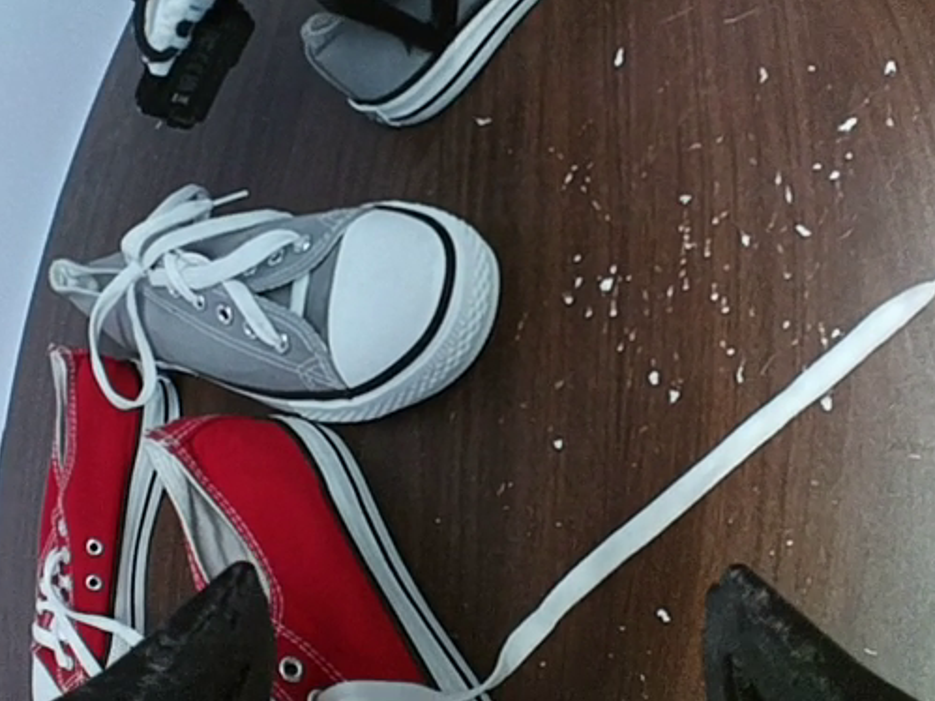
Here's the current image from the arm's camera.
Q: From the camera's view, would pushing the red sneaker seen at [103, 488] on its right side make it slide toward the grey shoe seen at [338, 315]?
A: No.
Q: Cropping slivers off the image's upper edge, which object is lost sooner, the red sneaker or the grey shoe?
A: The grey shoe.
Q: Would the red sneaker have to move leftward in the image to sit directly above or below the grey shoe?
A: No.
